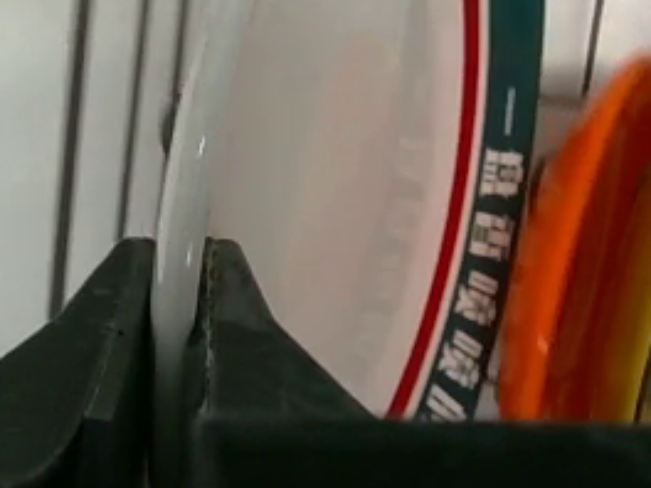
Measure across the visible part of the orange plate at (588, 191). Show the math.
Physical span ≈ 2.3 cm
Opposite edges: (529, 222), (617, 247)
Apparent span = √((617 − 529)² + (247 − 222)²) = 91 px
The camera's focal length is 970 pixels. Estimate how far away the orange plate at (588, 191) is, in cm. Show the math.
Distance from the camera = focal length × physical span ÷ apparent span = 970 × 2.3 ÷ 91 = 24.5 cm
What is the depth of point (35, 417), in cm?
8.0
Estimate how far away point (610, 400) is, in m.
0.235
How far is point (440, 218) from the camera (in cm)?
23.2
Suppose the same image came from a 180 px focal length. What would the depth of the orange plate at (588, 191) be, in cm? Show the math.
Distance from the camera = focal length × physical span ÷ apparent span = 180 × 2.3 ÷ 91 = 4.5 cm
